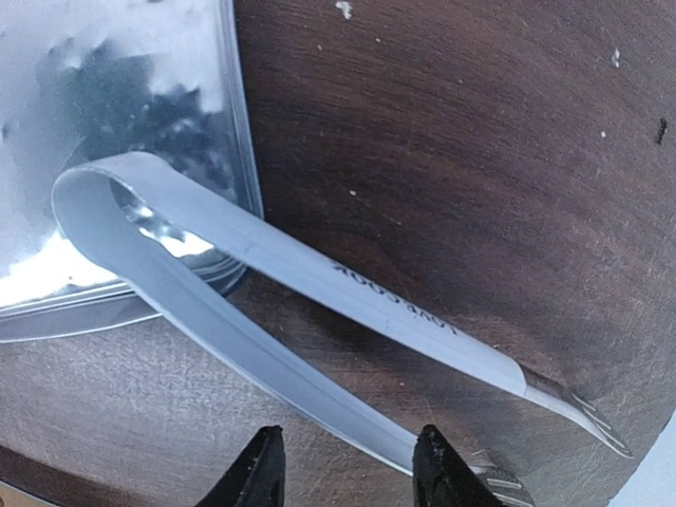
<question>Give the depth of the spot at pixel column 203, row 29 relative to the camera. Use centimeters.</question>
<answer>8.1 centimeters</answer>
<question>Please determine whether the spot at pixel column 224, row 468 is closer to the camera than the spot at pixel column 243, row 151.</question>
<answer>no</answer>
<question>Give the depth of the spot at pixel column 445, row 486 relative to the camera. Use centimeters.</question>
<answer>6.1 centimeters</answer>
